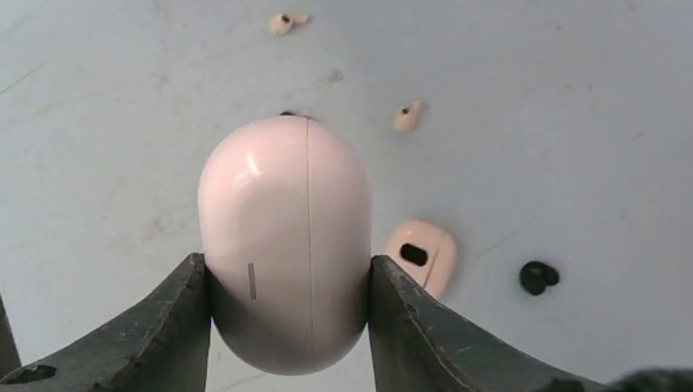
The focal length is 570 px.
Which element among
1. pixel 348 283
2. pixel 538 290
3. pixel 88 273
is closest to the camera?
pixel 348 283

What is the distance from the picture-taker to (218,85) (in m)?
0.41

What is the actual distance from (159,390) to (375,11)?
1.330 feet

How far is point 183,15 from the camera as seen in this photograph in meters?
0.42

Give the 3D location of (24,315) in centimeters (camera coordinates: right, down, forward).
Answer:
(-20.4, 7.6, 34.2)

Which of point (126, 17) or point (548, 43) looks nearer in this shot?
point (126, 17)

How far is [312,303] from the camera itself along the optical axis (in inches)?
5.13

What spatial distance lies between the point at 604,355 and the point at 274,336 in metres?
0.34

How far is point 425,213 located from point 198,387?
30.3 centimetres

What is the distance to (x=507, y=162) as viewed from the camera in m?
0.43

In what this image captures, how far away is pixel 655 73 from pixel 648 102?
0.091 feet

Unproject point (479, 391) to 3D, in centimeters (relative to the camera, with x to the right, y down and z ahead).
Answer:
(1.5, 2.2, 6.7)

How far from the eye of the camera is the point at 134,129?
0.39m

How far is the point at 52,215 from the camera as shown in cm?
36.3

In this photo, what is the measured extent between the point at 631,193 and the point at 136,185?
0.36m

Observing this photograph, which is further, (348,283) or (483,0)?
(483,0)

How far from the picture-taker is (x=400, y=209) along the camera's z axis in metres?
0.41

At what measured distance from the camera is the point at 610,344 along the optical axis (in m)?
0.40

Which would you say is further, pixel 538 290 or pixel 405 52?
pixel 405 52

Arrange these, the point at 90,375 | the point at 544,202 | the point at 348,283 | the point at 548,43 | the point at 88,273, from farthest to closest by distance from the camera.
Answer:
the point at 548,43
the point at 544,202
the point at 88,273
the point at 348,283
the point at 90,375

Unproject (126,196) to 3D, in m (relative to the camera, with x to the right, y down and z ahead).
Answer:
(-0.149, 0.000, 0.375)

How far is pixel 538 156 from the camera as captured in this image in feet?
1.43

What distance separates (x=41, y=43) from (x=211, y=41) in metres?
0.12
